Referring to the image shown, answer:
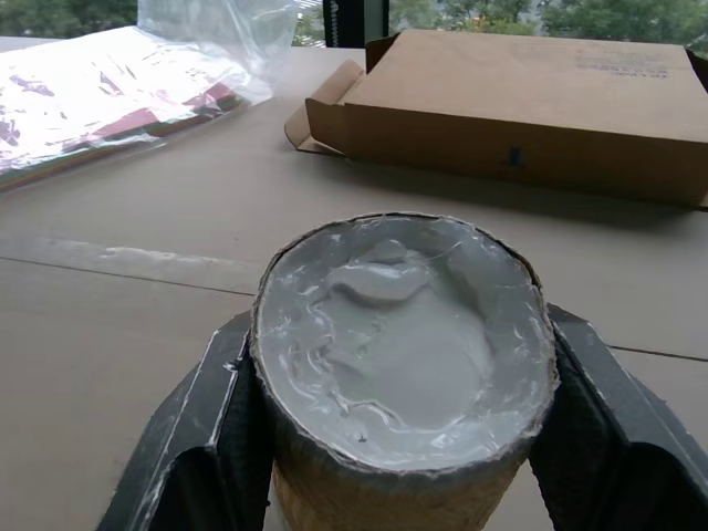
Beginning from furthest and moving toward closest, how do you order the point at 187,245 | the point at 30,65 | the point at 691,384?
the point at 30,65, the point at 187,245, the point at 691,384

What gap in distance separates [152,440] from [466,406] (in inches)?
1.84

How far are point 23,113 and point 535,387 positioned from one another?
42.8cm

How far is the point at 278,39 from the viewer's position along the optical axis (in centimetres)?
37.2

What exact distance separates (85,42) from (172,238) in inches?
13.30

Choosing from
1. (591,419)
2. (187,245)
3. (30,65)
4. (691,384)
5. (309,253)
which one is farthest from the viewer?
(30,65)

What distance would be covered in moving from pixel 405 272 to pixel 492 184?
0.210 m

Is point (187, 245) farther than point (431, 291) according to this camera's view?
Yes

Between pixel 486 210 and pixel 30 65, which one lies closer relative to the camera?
pixel 486 210

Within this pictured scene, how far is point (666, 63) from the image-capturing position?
301mm

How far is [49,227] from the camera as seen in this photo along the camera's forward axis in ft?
0.886

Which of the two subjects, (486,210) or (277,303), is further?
(486,210)

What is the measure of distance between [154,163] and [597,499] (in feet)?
1.077

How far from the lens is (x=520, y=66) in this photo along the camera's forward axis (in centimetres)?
30.3

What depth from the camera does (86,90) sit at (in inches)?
14.70

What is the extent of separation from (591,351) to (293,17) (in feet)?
1.257

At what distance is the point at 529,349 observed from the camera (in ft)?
0.236

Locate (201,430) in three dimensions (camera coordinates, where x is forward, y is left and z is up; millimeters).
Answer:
(60, 20, -23)

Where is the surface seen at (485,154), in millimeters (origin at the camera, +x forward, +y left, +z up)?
(262, -82, 66)

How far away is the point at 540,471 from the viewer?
79 millimetres

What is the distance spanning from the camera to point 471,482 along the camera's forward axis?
0.062 m

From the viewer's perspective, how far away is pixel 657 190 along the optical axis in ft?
0.815

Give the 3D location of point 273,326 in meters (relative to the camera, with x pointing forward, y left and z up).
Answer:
(0.075, 0.013, -0.011)
